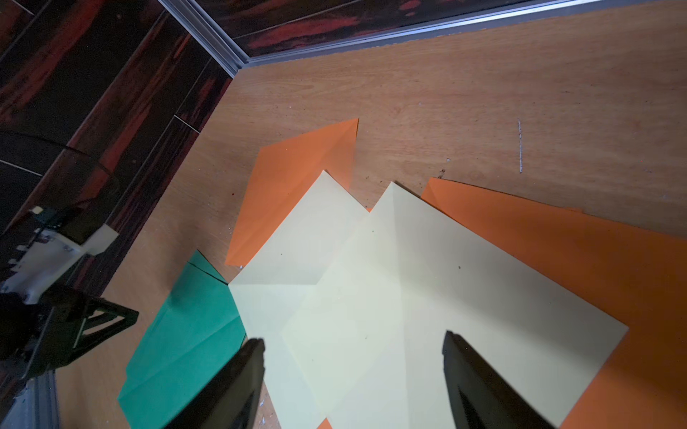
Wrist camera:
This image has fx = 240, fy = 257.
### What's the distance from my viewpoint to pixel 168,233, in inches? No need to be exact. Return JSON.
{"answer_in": 18}

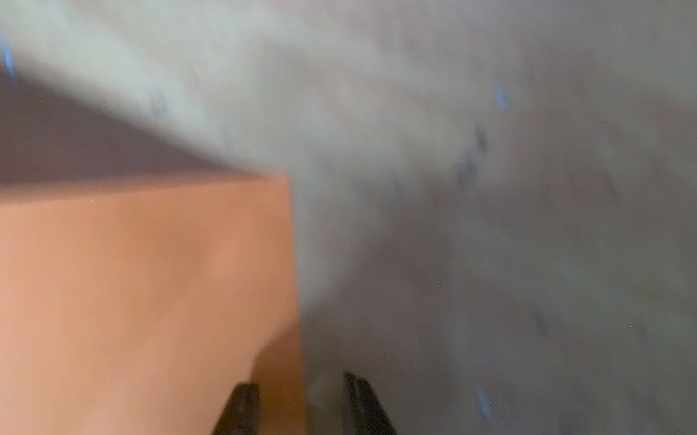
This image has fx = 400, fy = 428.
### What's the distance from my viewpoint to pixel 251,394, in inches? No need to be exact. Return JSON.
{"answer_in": 4}

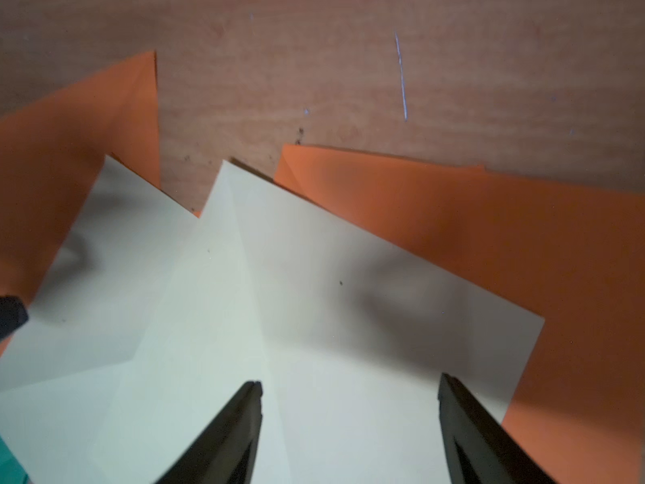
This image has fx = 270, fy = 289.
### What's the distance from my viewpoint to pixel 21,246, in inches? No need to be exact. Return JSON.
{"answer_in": 9}

